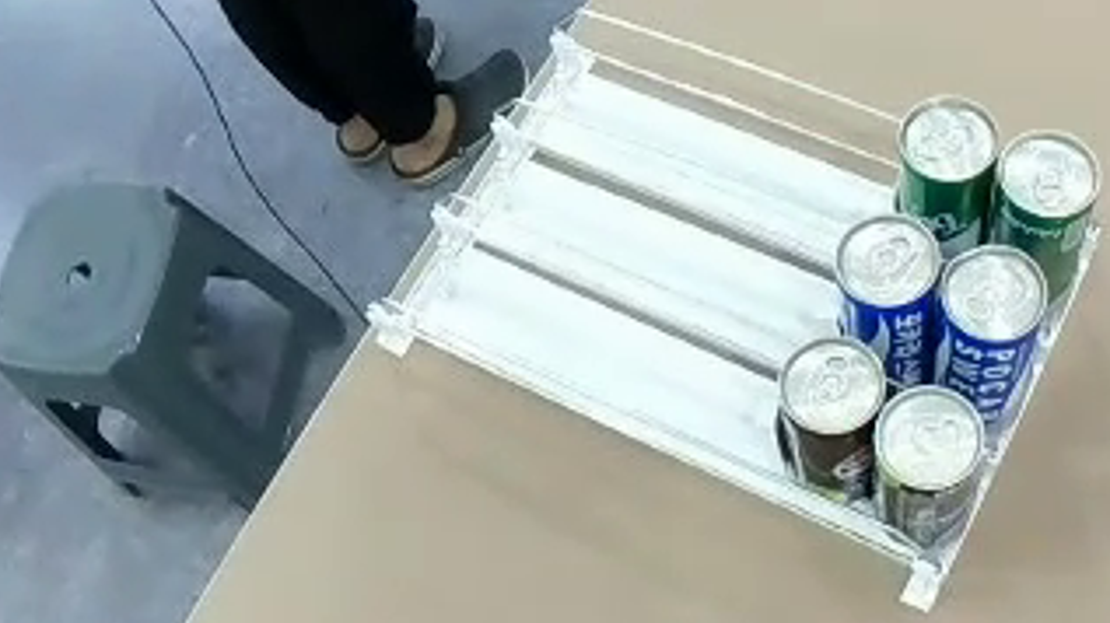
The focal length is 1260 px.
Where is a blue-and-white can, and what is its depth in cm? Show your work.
Location: (884, 264)
Edges: (845, 301), (936, 301)
Span in the image = 936 - 845 = 91 px
Actual span ~ 4.4 cm
Depth = focal length * actual span / span in the image = 1260 * 4.4 / 91 = 60.9 cm
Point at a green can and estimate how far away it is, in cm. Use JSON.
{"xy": [1048, 169], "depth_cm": 60.6}
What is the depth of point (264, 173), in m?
2.006
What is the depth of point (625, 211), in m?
0.796
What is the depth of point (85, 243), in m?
1.462
